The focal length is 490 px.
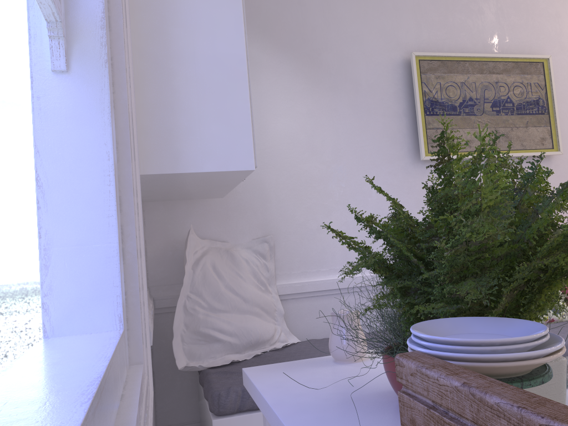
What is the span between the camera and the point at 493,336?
566 millimetres

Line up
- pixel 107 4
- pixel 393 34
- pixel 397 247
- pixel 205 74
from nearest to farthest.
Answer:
pixel 397 247 → pixel 107 4 → pixel 205 74 → pixel 393 34

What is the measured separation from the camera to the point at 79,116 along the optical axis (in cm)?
122

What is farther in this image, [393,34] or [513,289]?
[393,34]

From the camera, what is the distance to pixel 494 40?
306cm

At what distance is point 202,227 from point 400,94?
139 cm

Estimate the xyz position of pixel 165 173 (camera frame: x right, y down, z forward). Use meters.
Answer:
(-0.38, -0.12, 1.57)

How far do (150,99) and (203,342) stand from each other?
3.66 ft

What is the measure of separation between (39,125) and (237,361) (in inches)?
54.0

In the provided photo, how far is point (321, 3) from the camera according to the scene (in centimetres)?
279

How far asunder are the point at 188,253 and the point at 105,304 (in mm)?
1126

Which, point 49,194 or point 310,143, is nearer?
point 49,194

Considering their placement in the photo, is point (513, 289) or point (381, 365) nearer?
point (513, 289)

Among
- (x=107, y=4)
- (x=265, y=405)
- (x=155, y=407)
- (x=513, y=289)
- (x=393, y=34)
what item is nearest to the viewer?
(x=513, y=289)

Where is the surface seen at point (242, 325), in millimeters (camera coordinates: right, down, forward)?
(-189, 515, 2245)

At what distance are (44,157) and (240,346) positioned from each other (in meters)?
1.33

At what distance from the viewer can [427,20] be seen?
9.69ft

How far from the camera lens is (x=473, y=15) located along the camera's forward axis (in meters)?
3.04

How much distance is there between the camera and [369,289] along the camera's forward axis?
2.70 metres

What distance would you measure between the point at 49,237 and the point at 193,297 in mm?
1119

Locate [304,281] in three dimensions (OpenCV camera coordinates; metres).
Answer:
(0.11, 0.36, 2.61)

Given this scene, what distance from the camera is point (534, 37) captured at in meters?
3.14

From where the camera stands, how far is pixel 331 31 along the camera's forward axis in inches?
110
